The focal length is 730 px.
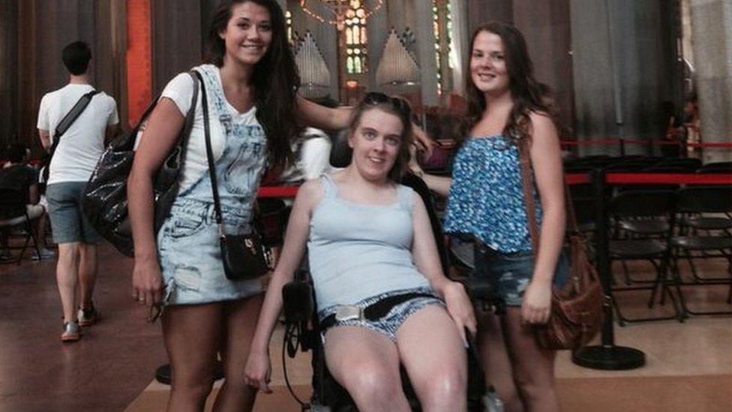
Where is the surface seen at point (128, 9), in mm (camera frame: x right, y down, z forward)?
(-10599, -8773, 32375)

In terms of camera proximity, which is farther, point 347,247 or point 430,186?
point 430,186

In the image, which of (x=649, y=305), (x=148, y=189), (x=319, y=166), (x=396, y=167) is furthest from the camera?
(x=649, y=305)

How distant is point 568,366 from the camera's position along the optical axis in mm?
4543

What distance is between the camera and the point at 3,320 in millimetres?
6309

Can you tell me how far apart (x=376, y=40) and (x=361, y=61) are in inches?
322

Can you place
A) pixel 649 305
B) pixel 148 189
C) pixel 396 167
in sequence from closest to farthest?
1. pixel 148 189
2. pixel 396 167
3. pixel 649 305

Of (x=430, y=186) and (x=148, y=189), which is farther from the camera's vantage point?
(x=430, y=186)

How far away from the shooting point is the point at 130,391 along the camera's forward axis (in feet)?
13.9

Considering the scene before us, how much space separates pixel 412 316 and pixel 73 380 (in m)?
2.85

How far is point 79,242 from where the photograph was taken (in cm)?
540

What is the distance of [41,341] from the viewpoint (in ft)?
18.0

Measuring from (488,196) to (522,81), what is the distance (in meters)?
0.45

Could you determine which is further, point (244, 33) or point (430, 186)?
point (430, 186)

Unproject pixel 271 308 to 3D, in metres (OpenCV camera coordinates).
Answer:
(-0.34, 0.37, 2.60)

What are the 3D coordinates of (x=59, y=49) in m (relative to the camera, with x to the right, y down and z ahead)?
(-6.88, -3.50, 16.28)

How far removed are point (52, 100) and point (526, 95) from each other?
13.1 ft

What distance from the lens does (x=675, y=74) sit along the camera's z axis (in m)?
15.6

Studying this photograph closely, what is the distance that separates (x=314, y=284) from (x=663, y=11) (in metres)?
15.0

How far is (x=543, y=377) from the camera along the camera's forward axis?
2.72 metres

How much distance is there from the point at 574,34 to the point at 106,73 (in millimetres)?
12909

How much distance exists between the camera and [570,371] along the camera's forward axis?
14.5ft

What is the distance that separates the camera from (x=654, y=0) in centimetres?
1540
